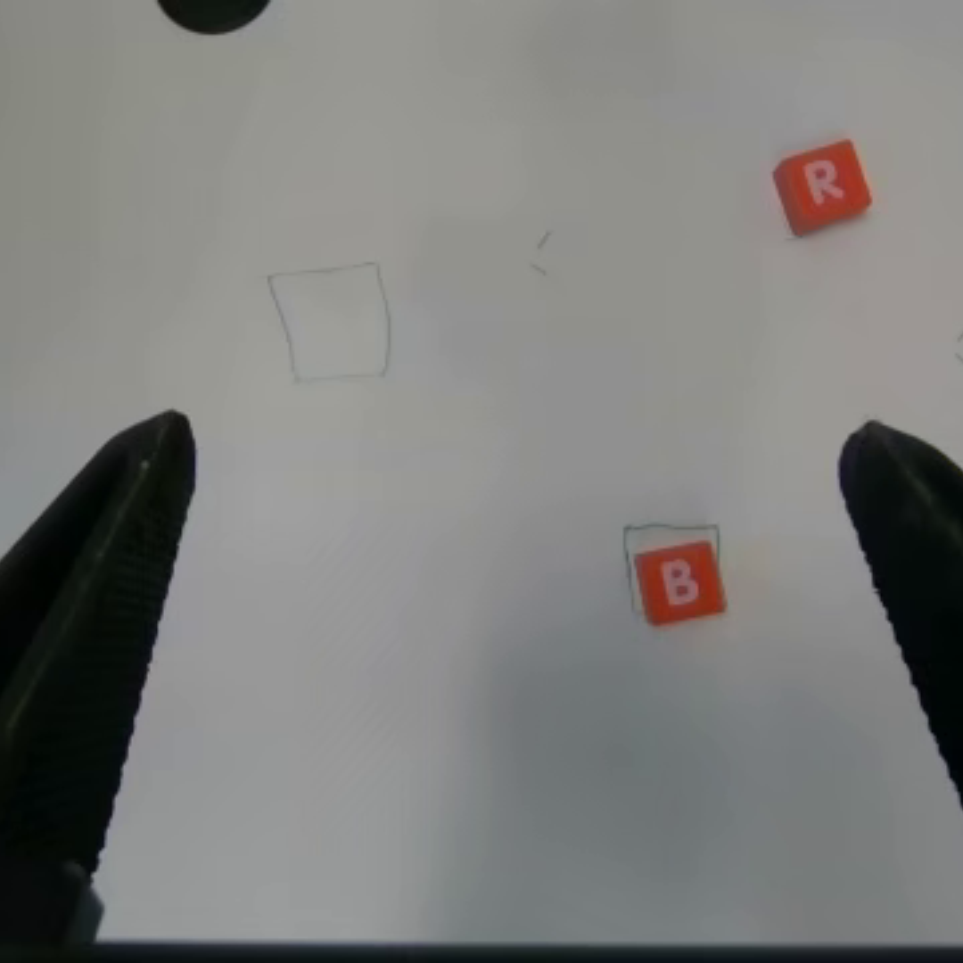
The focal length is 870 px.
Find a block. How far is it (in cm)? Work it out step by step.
Location: (819, 175)
Edge pixels: (781, 201), (862, 174)
Size in the image = √((862 - 781)² + (201 - 174)²) = 85 px
Physical size ≈ 3.3 cm
Depth = focal length · physical size / size in the image = 870 · 3.3 / 85 = 33.8 cm
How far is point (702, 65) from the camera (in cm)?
37.5
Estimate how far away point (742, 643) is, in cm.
36.1
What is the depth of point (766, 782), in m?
0.36
